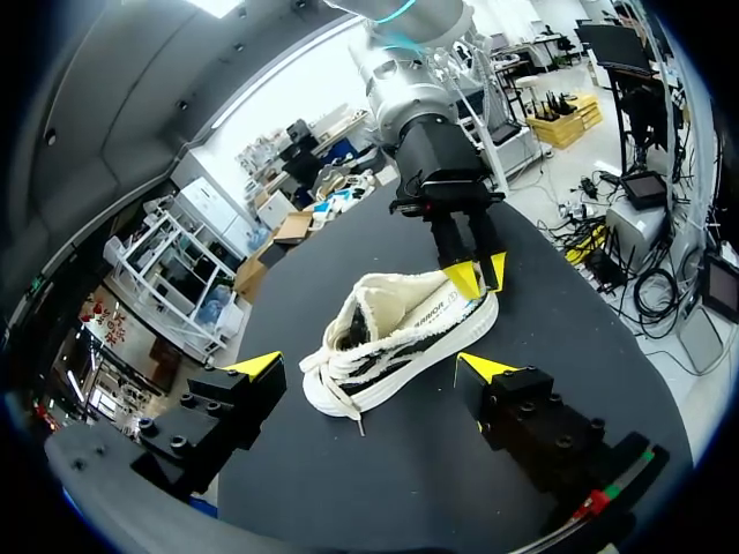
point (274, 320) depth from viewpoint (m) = 0.5
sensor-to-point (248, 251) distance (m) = 3.9
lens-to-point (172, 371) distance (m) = 3.0
